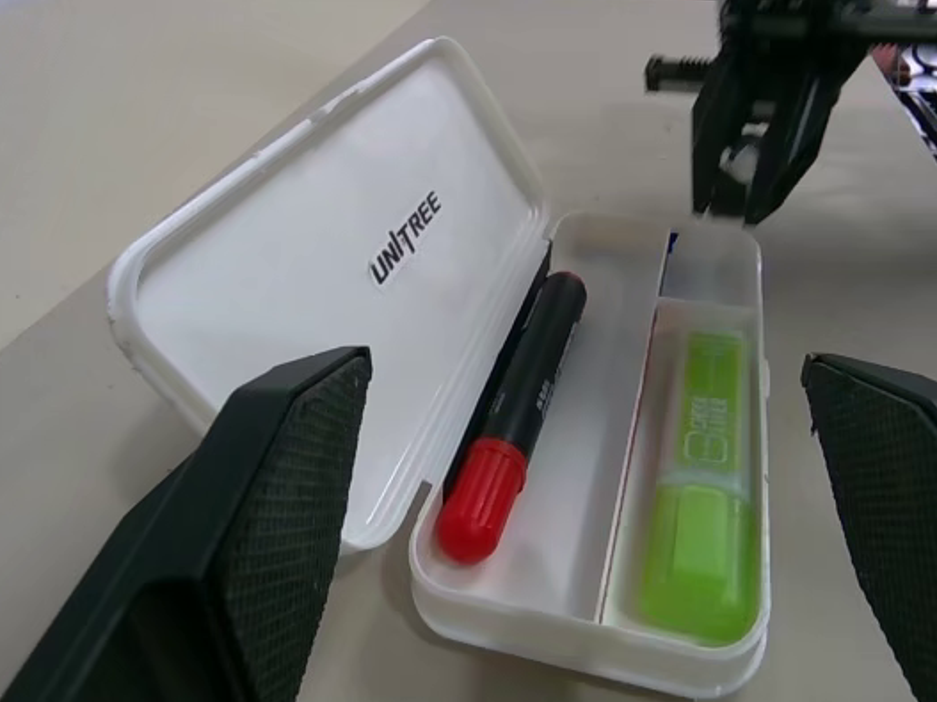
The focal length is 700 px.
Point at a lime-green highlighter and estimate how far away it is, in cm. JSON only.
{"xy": [703, 558], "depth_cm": 16.4}
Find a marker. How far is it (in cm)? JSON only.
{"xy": [493, 477], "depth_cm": 18.6}
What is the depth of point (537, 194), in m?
0.301
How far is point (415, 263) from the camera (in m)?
0.220
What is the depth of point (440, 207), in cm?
24.2
